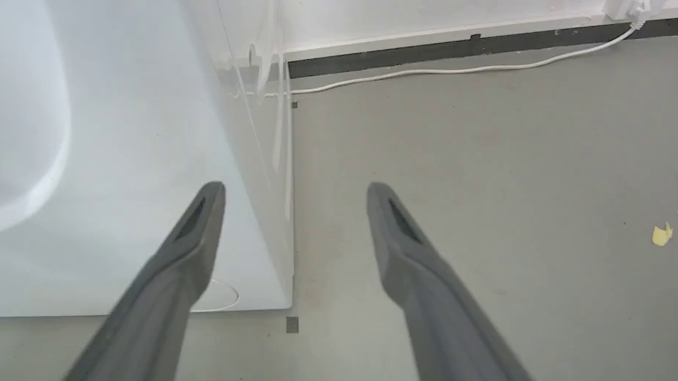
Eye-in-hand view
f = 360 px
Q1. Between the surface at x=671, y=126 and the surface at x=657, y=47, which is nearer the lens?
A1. The surface at x=671, y=126

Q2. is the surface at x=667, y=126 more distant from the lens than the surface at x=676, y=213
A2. Yes

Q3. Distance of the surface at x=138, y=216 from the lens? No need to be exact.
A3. 0.27 metres

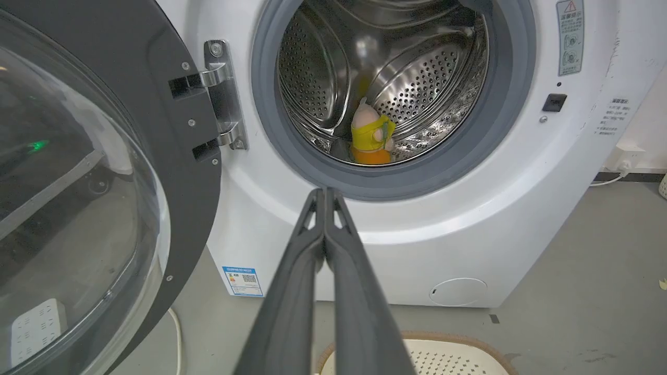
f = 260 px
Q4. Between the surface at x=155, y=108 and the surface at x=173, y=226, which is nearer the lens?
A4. The surface at x=155, y=108

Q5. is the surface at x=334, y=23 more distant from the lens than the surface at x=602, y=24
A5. Yes

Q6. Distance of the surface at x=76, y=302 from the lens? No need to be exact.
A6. 0.25 metres

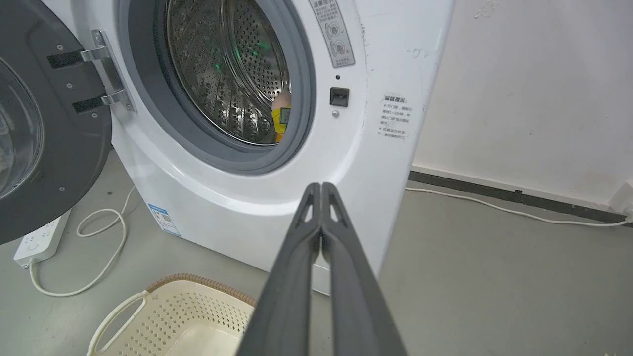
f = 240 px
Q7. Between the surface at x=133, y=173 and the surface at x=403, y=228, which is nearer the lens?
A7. The surface at x=133, y=173

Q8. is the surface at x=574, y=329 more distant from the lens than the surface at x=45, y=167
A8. Yes

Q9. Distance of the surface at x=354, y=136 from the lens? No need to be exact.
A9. 0.31 metres

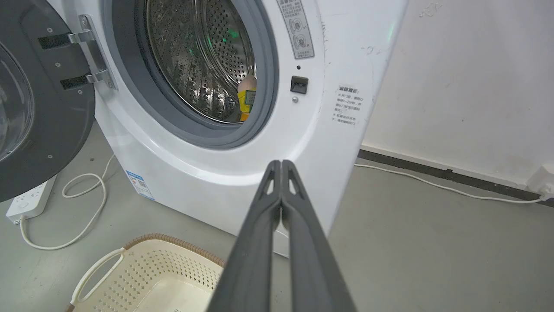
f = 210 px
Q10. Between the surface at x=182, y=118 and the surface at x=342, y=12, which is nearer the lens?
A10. The surface at x=342, y=12

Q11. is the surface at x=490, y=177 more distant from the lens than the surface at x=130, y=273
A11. Yes

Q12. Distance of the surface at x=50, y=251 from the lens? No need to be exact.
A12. 0.58 metres

